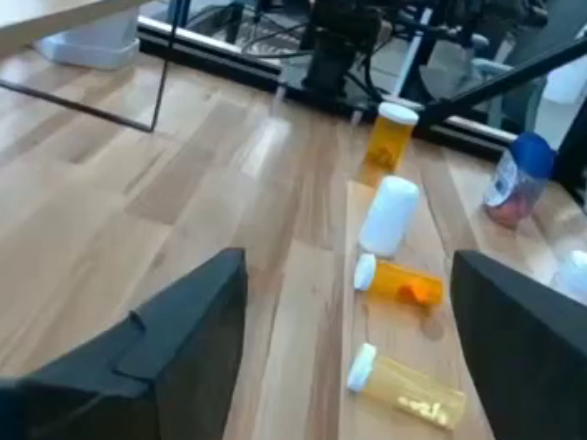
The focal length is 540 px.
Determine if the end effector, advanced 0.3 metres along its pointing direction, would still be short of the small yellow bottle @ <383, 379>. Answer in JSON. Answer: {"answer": false}
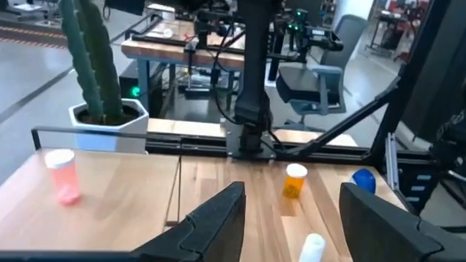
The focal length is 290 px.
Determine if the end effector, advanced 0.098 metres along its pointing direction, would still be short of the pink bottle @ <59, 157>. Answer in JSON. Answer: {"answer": true}
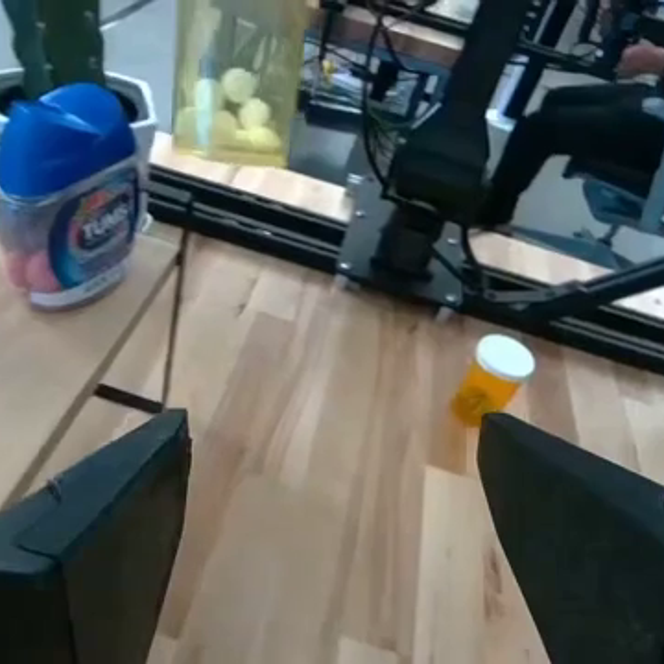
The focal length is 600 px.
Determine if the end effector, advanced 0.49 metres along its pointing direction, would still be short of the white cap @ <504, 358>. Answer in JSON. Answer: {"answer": false}
